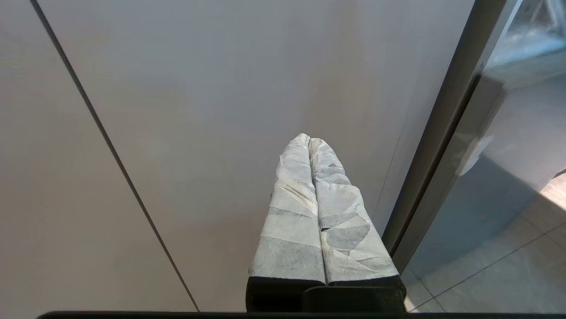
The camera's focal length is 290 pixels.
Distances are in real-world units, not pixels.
Measure the straight-line distance from the point at <193, 14> to the point at <77, 262>. Round it. -> 0.40 m
depth from camera for the point at <390, 228>
Round it. -> 0.83 m
Find the distance between the point at <213, 65> and the camera. Round it. -> 0.33 m
Which of the point at <237, 46> and the point at <485, 127> is the camera farther from? -> the point at <485, 127>
